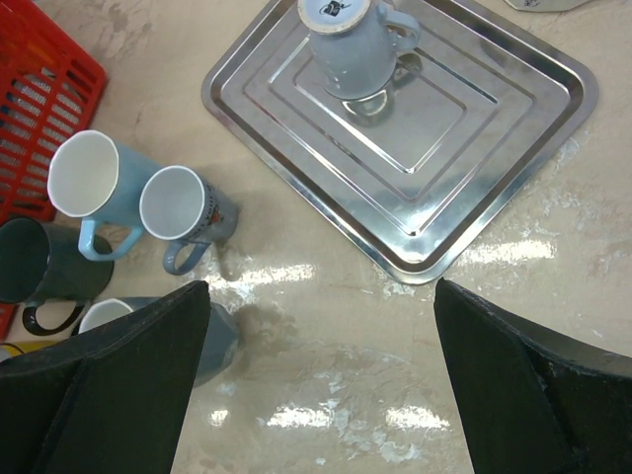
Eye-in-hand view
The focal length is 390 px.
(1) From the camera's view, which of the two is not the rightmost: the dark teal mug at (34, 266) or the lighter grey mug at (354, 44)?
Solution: the dark teal mug
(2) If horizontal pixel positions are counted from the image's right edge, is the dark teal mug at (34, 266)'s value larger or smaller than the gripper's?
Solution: larger
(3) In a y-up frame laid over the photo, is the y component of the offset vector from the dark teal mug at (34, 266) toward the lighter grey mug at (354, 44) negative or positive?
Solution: positive
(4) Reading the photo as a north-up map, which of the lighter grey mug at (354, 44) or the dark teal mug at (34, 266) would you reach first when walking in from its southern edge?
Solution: the dark teal mug
